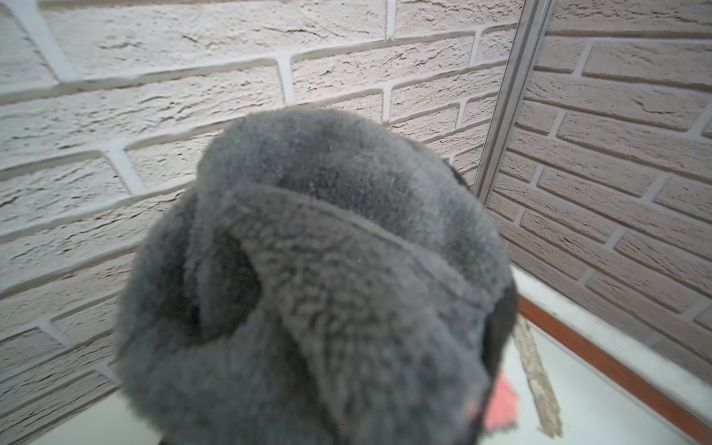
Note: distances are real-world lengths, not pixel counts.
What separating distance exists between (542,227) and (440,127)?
1.023 ft

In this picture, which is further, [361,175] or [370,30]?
[370,30]

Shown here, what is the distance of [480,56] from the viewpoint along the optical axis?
39.7 centimetres

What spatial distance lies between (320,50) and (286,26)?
4.1 centimetres

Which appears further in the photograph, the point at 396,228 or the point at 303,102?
the point at 303,102

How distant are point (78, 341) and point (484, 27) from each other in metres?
0.66

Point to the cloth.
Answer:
[328,277]

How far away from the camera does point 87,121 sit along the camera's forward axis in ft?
0.67

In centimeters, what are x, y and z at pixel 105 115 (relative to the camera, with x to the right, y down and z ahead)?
(-20.7, -8.8, 20.9)

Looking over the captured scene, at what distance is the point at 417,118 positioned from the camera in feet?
1.29

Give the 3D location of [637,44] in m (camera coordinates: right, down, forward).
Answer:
(0.382, -0.228, 0.332)

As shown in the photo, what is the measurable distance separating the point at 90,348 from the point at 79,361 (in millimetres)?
19

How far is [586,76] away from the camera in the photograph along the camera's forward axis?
1.257 ft

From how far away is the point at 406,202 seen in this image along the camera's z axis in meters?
0.06

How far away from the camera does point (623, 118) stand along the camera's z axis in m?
0.37

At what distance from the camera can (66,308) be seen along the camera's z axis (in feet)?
0.87

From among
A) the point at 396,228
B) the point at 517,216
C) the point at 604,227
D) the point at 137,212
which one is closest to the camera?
the point at 396,228

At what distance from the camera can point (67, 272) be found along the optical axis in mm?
250
